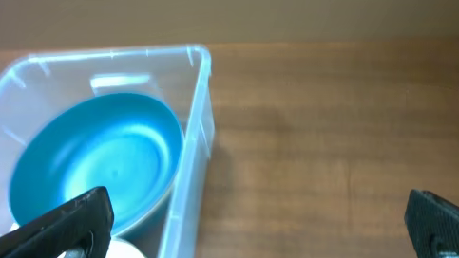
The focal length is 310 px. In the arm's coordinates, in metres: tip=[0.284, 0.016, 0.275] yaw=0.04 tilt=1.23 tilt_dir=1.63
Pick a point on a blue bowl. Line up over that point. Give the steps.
Blue bowl: at (110, 143)
Going straight down, the gripper lands: below the image
Gap right in the image ≈ -0.233 m
Gap up in the image ≈ 0.209 m
Image right, in the arm's axes = (cos(yaw), sin(yaw)) = (cos(0.04), sin(0.04)) = (0.999, 0.040)
Image up, in the arm's axes = (-sin(yaw), cos(yaw)) = (-0.040, 0.999)
Move = gap right · image right + gap up · image up = -0.233 · (0.999, 0.040) + 0.209 · (-0.040, 0.999) = (-0.241, 0.199) m
Target = tip + move = (0.284, 0.016) + (-0.241, 0.199) = (0.043, 0.215) m
Distance to move = √((-0.241)² + 0.199²) = 0.313 m
Lined up already (within 0.02 m)? 0.313 ≥ 0.02, so no
